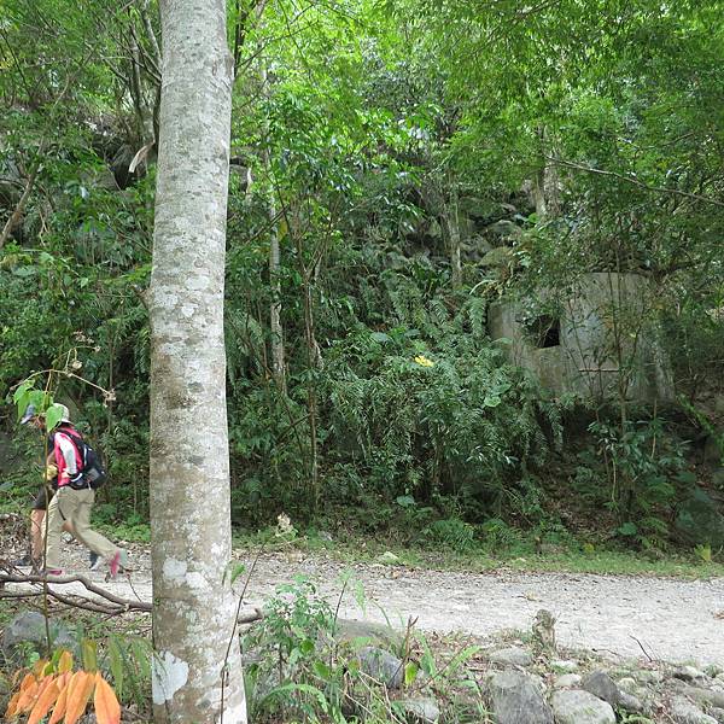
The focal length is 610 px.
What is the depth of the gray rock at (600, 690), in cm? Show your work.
Edge pixels: (583, 676), (620, 697)
Real span ≈ 23.5 cm
Apparent span = sqrt((620 - 583)^2 + (697 - 676)^2) = 43 px
Depth = focal length * real span / apparent span = 610 * 23.5 / 43 = 333.4 cm
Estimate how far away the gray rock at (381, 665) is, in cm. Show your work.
Edge pixels: (359, 651), (403, 680)
Real span ≈ 28.9 cm
Apparent span = sqrt((403 - 359)^2 + (680 - 651)^2) = 53 px
Depth = focal length * real span / apparent span = 610 * 28.9 / 53 = 332.6 cm
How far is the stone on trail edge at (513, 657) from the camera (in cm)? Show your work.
Edge pixels: (489, 654), (533, 657)
Real span ≈ 27.5 cm
Apparent span = sqrt((533 - 489)^2 + (657 - 654)^2) = 44 px
Depth = focal length * real span / apparent span = 610 * 27.5 / 44 = 381.2 cm
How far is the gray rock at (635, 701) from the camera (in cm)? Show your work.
Edge pixels: (619, 698), (648, 711)
Real span ≈ 16.9 cm
Apparent span = sqrt((648 - 619)^2 + (711 - 698)^2) = 32 px
Depth = focal length * real span / apparent span = 610 * 16.9 / 32 = 322.2 cm
